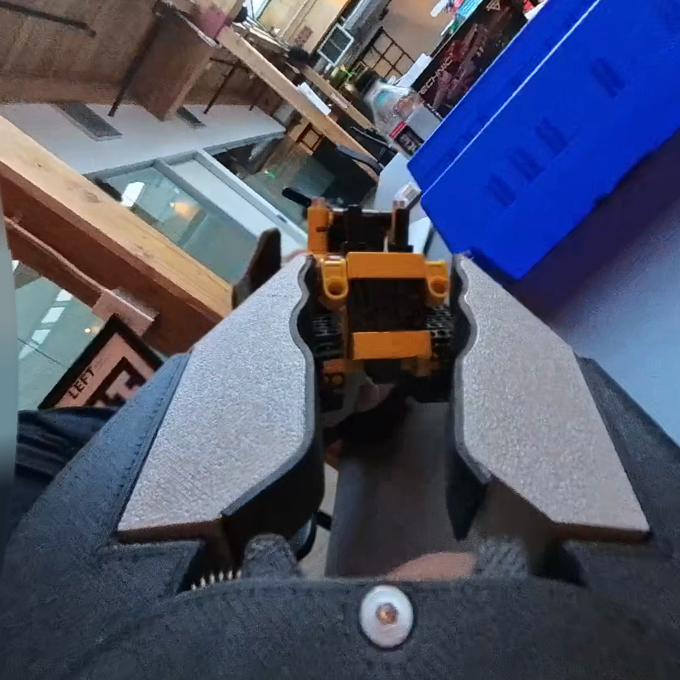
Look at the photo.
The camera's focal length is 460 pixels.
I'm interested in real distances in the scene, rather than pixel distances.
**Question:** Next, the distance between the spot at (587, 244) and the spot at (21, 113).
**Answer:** 4.87 m

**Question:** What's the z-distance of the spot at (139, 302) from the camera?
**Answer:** 1.08 m

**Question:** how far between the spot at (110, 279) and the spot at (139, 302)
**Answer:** 0.08 m

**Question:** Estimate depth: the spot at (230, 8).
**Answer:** 4.77 m

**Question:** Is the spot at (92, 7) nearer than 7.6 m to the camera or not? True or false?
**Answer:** true

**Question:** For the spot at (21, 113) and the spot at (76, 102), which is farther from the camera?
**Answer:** the spot at (76, 102)

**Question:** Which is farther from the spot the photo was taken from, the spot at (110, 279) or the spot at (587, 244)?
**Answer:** the spot at (110, 279)

